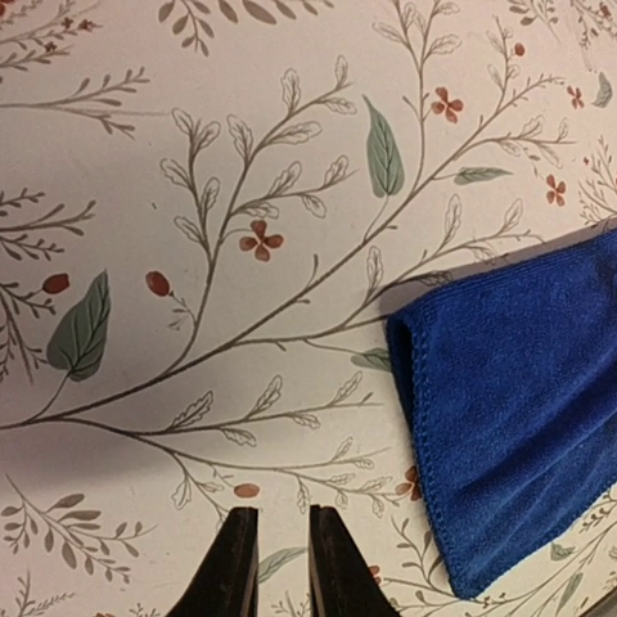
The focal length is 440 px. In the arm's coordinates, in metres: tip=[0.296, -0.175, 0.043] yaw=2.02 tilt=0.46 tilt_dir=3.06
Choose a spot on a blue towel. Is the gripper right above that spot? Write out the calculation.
Blue towel: pixel (545, 369)
Where the gripper would land: (253, 459)
Gap right in the image ≈ 0.118 m
Gap up in the image ≈ 0.021 m
Image right, in the arm's axes = (cos(yaw), sin(yaw)) = (cos(2.02), sin(2.02)) = (-0.434, 0.901)
Image up, in the arm's axes = (-sin(yaw), cos(yaw)) = (-0.901, -0.434)
Move = gap right · image right + gap up · image up = 0.118 · (-0.434, 0.901) + 0.021 · (-0.901, -0.434) = (-0.070, 0.097) m
Target = tip + move = (0.296, -0.175) + (-0.070, 0.097) = (0.226, -0.078) m
Distance to move = √((-0.070)² + 0.097²) = 0.120 m
Lined up (within 0.02 m)? 0.120 ≥ 0.02, so no
